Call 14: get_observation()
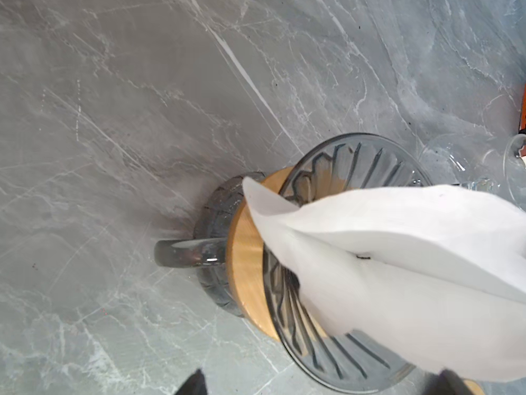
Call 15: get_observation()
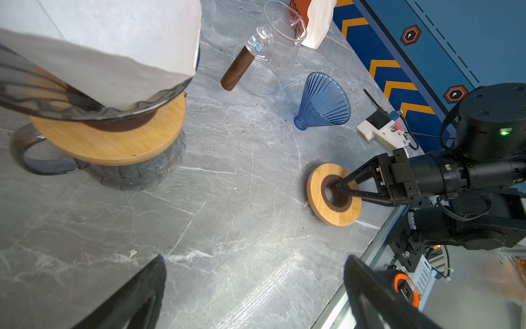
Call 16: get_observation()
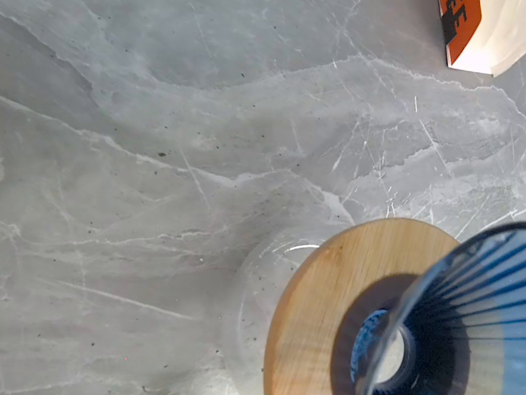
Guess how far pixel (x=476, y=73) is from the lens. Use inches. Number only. 12.6
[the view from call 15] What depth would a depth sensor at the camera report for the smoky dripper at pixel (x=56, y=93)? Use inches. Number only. 3.3
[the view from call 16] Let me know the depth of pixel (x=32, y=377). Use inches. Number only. 8.9
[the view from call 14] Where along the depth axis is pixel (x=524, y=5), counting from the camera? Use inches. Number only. 21.1
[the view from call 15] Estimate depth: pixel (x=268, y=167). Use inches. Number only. 12.1
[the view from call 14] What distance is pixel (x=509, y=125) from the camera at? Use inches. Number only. 19.2
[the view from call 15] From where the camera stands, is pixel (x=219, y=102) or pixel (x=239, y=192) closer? pixel (x=239, y=192)
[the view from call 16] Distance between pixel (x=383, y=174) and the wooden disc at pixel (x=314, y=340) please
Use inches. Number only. 7.1
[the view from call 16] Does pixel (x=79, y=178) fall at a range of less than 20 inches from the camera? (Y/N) Y
